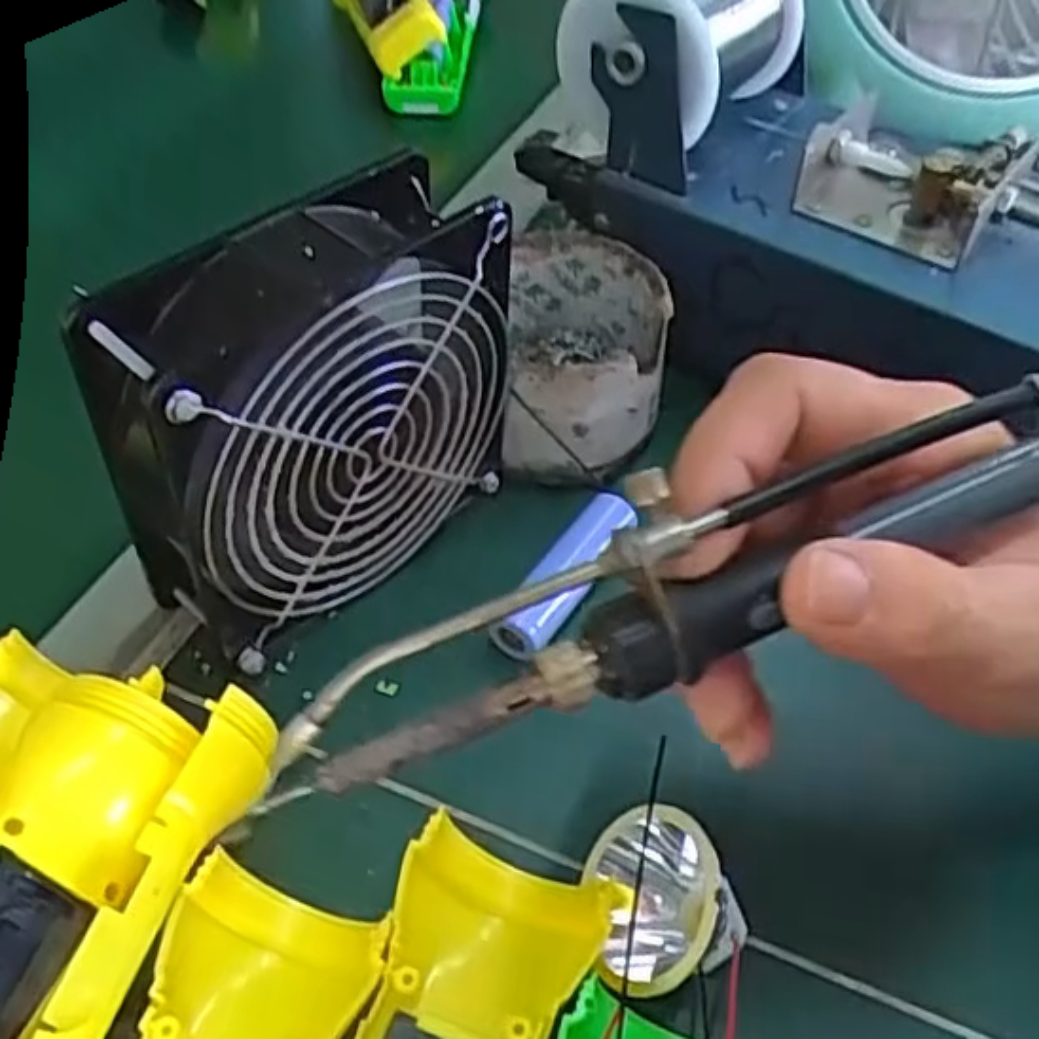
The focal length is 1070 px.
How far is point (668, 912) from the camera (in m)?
0.25
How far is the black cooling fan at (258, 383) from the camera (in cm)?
31.4
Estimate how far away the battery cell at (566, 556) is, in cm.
34.8
